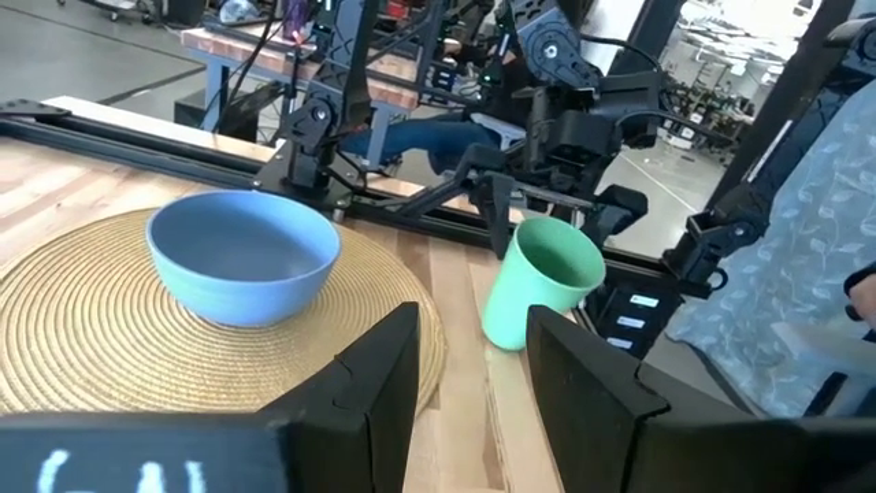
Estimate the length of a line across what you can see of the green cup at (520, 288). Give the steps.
Actual span ≈ 13.3 cm
Opposite edges: (481, 323), (582, 234)
Apparent span = √((582 − 481)² + (323 − 234)²) = 135 px
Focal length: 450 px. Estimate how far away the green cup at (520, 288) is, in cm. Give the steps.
Depth = focal length × actual span / apparent span = 450 × 13.3 / 135 = 44.3 cm
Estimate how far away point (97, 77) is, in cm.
298.8
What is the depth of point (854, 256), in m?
1.520
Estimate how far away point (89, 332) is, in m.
0.328
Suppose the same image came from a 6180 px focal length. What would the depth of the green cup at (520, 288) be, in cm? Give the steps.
Depth = focal length × actual span / apparent span = 6180 × 13.3 / 135 = 608.8 cm
